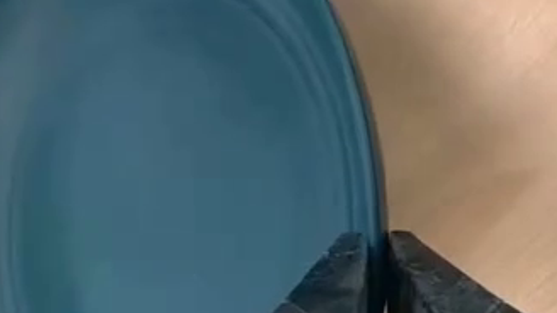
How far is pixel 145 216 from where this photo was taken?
0.18 m

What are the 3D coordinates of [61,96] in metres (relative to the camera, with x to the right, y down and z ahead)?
(-0.074, -0.021, 0.199)

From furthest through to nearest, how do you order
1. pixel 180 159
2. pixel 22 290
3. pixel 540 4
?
1. pixel 22 290
2. pixel 180 159
3. pixel 540 4

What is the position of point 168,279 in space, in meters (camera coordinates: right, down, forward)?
(-0.033, 0.038, 0.171)

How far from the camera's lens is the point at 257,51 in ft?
0.51

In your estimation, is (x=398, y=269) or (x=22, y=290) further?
(x=22, y=290)

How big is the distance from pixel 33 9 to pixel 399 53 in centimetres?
12.9

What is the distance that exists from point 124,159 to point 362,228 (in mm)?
96

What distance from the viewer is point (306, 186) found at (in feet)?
0.46

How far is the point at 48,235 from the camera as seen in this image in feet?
0.66

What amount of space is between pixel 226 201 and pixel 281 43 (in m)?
0.05

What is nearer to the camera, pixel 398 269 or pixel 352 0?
pixel 398 269

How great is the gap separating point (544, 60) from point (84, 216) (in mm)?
152

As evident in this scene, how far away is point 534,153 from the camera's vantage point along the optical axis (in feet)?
0.41

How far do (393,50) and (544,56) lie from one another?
3.9 cm

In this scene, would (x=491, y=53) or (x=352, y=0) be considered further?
(x=352, y=0)

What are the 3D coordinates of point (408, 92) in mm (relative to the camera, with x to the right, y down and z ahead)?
(35, -17, 145)

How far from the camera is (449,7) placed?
136 mm

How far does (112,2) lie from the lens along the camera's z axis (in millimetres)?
186

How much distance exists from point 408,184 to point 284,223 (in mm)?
35

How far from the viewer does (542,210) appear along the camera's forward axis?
0.409 feet

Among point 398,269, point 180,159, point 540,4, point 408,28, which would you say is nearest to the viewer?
point 398,269

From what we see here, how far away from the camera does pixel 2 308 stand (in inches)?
7.93
